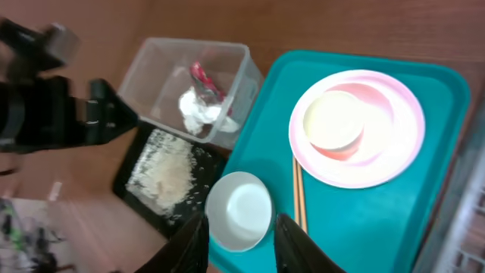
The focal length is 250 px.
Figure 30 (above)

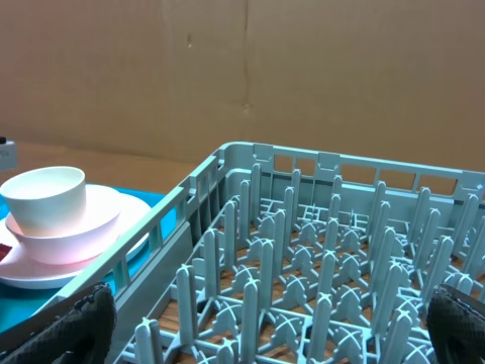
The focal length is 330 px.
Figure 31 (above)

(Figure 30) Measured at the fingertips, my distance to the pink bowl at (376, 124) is 11.4 inches.
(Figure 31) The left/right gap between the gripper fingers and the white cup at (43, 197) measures 8.7 inches to the left.
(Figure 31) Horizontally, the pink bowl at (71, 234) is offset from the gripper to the left.
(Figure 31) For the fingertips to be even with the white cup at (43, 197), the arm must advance 8.2 inches.
